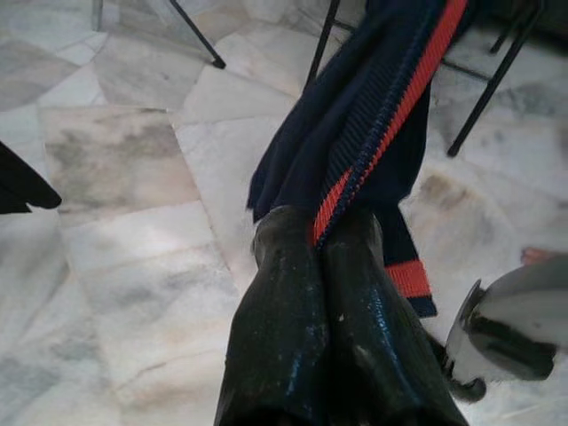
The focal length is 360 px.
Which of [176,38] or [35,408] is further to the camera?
[176,38]

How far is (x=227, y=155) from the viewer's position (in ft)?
2.818

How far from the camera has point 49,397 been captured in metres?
0.618

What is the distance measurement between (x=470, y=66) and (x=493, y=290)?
876mm

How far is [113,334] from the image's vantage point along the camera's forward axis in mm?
669

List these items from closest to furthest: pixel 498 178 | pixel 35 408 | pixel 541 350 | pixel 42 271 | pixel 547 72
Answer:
pixel 541 350 → pixel 35 408 → pixel 42 271 → pixel 498 178 → pixel 547 72

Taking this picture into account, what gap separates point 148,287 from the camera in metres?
0.712

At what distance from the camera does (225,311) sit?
70.3cm

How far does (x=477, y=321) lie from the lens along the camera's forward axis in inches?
14.74

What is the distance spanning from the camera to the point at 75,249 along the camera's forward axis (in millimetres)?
739

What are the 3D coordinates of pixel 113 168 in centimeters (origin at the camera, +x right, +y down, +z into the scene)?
(-40.1, -10.5, 83.4)

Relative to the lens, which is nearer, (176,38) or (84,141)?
(84,141)

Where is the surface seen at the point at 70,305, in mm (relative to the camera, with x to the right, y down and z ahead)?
(-414, 180, 688)

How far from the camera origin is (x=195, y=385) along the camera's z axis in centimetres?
65.0

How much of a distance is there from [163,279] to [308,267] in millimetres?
711

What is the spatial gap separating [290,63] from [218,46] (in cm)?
21.5

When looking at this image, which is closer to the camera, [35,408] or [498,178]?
[35,408]

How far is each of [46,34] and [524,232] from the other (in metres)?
1.365

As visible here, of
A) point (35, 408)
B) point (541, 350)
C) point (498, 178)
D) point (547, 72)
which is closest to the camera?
point (541, 350)

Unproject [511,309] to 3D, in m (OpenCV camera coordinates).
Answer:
(0.209, 0.088, 0.324)

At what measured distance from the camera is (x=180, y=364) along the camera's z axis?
65.8cm

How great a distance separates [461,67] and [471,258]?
437 millimetres

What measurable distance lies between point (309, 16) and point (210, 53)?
1.160ft
